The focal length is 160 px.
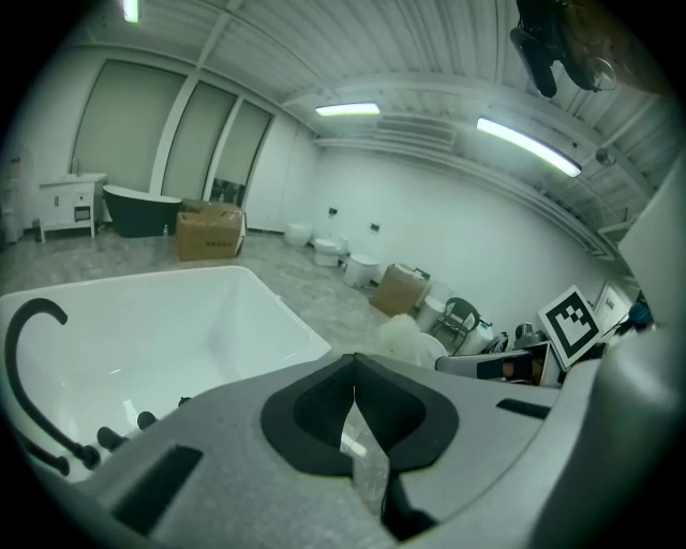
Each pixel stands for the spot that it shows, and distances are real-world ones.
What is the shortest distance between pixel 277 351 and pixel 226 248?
1864 millimetres

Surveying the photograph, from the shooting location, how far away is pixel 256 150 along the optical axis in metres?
2.715

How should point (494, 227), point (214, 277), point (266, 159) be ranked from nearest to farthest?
point (214, 277), point (494, 227), point (266, 159)

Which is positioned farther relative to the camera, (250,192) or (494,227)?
(250,192)

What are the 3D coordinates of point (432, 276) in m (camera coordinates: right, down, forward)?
(1.516, 0.027, 2.727)

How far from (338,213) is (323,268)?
4.785 feet

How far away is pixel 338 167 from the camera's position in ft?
11.586

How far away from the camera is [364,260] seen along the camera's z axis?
2.839 meters

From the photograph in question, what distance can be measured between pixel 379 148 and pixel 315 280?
2.809 m

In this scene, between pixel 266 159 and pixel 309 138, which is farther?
pixel 309 138

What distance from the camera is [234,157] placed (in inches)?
96.06

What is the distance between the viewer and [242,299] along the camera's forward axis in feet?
2.717

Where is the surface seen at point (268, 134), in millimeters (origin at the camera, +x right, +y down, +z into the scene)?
(-1683, -2972, 2600)

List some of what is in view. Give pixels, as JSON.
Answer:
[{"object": "tub", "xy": [161, 332]}]

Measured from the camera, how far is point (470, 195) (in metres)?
2.248

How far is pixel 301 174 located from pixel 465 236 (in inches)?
154.16

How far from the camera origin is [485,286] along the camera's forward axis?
227.2 cm

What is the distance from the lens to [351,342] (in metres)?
1.496
